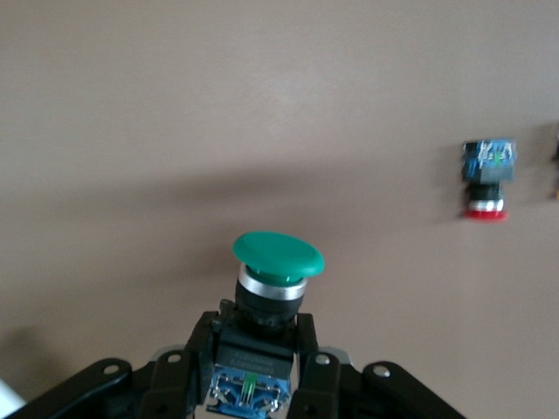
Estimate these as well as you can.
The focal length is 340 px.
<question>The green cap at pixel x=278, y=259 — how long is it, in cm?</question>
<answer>3.8 cm.</answer>
